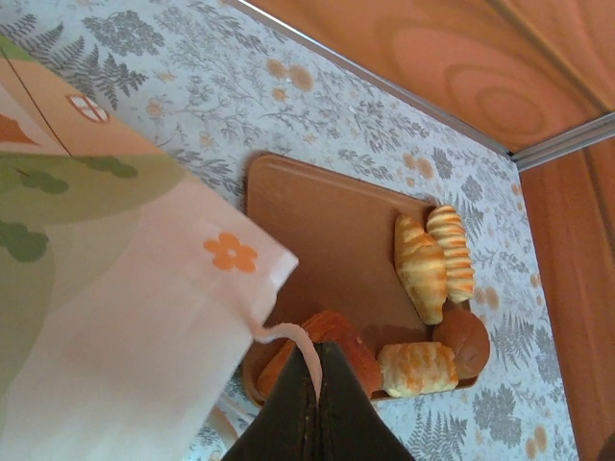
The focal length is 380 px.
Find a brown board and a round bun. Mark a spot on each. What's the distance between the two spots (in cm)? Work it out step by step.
Brown board: at (333, 218), depth ≈ 47.1 cm
Round bun: at (462, 331), depth ≈ 49.5 cm
Gap across the image ≈ 22.8 cm
Depth gap = 49.5 − 47.1 = 2.4 cm
Distance = √(gap across the image² + depth gap²) = √(22.8² + 2.4²) = 22.9 cm
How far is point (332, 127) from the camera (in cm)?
52.2
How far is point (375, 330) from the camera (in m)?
0.46
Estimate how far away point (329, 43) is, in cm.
57.9
